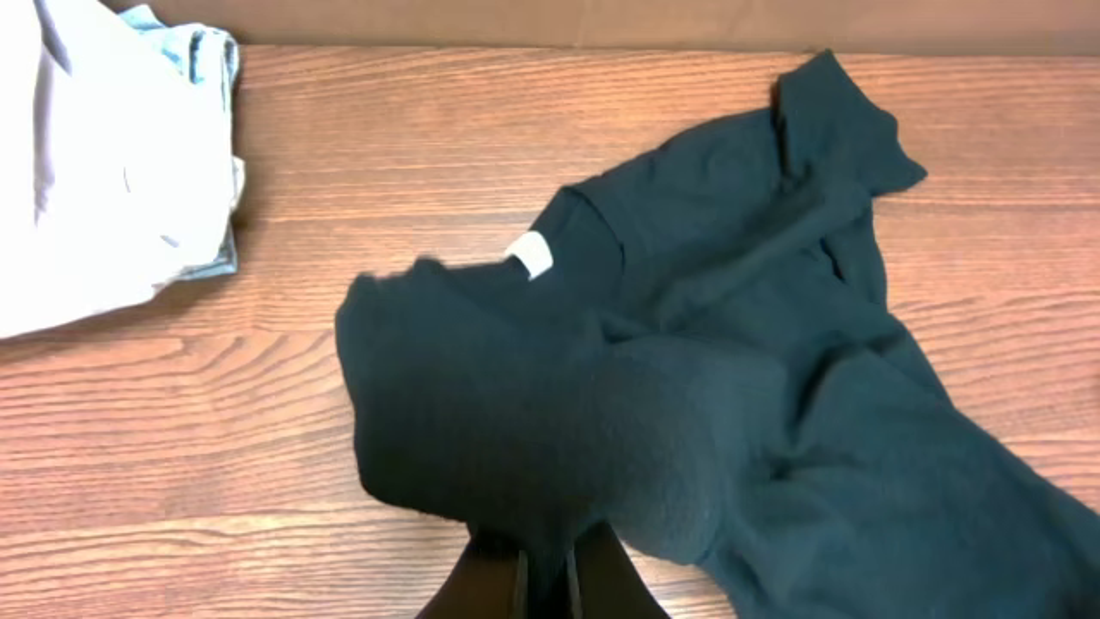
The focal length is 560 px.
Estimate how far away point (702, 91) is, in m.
0.514
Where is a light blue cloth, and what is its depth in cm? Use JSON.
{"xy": [196, 45], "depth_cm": 40.1}
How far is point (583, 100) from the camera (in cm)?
49.6
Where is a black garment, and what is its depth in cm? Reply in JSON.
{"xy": [846, 484], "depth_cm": 37.6}
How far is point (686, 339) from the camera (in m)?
0.398
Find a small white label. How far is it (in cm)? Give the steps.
Pixel: (528, 248)
Endpoints: (517, 239), (547, 269)
Apparent size = sqrt((547 - 517)^2 + (269 - 239)^2) = 42 px
Actual size: about 3.4 cm
Distance from the camera = focal length * actual size / apparent size = 560 * 3.4 / 42 = 45.3 cm
